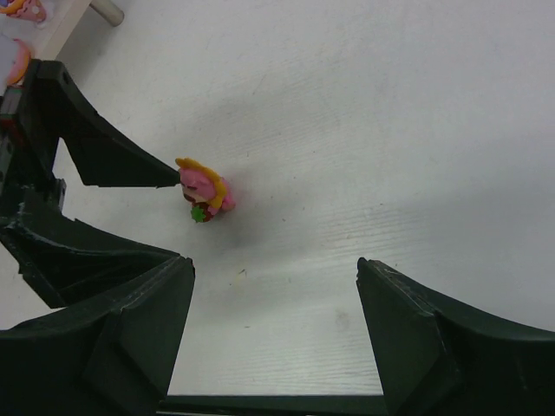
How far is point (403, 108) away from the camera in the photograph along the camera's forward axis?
0.292 metres

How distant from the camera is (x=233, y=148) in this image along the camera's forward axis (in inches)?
13.81

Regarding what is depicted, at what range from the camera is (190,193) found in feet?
0.983

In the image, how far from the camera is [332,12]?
1.122 feet

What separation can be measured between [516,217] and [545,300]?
0.191 ft

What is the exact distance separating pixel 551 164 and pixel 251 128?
0.821 feet

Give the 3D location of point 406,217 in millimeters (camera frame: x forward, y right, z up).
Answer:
(272, 104, -8)

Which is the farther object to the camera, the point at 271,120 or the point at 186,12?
the point at 186,12

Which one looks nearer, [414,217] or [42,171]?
[42,171]

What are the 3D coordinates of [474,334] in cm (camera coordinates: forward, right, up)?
(6.2, 3.6, -2.3)

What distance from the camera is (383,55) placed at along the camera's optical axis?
1.016 ft

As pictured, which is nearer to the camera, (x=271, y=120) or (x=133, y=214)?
(x=271, y=120)

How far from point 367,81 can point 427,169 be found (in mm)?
100

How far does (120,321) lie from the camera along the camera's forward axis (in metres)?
0.082

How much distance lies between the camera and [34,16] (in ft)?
1.355

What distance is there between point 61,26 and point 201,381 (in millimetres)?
444

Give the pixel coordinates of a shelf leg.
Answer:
(108, 11)

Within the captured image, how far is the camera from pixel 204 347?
317 mm
